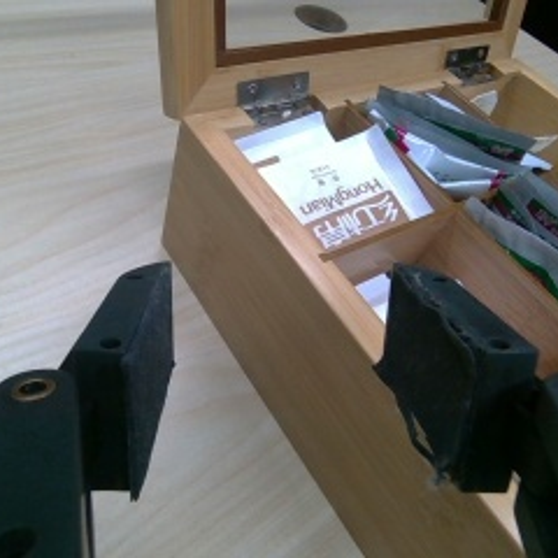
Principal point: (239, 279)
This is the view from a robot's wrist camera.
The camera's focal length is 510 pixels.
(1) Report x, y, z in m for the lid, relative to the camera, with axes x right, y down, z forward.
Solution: 0.053, -0.110, 0.233
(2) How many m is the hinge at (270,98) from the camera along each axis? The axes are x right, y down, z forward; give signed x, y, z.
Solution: 0.013, -0.077, 0.214
